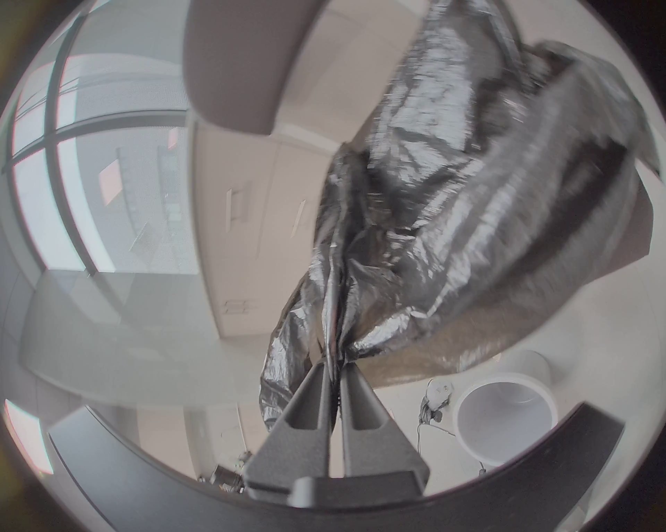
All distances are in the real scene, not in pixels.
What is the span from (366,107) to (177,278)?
166.9 centimetres

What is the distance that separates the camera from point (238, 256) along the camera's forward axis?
2.133 ft

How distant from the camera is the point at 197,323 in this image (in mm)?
1057

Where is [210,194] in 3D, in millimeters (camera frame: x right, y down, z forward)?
(-355, -208, 436)

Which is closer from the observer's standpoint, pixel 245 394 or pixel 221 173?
pixel 221 173

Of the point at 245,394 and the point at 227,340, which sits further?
the point at 227,340

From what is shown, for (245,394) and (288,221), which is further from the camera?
(245,394)

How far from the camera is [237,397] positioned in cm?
87.5

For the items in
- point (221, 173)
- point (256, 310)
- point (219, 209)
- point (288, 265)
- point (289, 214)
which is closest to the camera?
point (221, 173)

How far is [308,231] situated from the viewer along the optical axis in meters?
0.681

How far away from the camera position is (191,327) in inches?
39.96

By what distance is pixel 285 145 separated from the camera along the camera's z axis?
416 millimetres

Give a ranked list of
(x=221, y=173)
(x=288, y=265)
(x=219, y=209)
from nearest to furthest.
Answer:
(x=221, y=173) < (x=219, y=209) < (x=288, y=265)

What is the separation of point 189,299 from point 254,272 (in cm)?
87.9

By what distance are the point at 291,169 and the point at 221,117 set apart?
25.1 centimetres

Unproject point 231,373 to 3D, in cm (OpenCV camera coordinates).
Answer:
(-66.1, 69.4, 95.6)

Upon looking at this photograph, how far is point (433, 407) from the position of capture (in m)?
0.497

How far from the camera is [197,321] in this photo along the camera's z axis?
1.066 metres

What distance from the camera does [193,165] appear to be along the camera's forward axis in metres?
0.357

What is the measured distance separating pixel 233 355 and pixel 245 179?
3.673 ft

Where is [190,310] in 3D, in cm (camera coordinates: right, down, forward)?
(-105.6, 32.4, 108.6)

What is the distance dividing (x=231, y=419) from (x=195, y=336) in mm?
1962

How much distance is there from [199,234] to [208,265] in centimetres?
16.2
